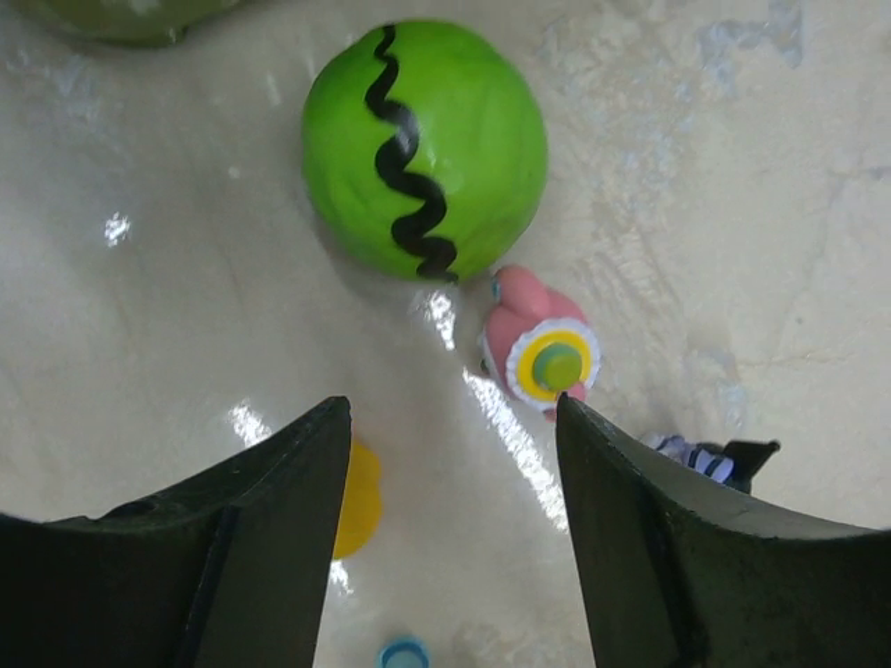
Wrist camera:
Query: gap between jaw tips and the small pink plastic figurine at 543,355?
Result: Roughly 1.7 inches.
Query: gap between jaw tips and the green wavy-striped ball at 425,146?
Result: Roughly 2.8 inches.
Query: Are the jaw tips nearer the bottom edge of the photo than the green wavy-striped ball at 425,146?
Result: Yes.
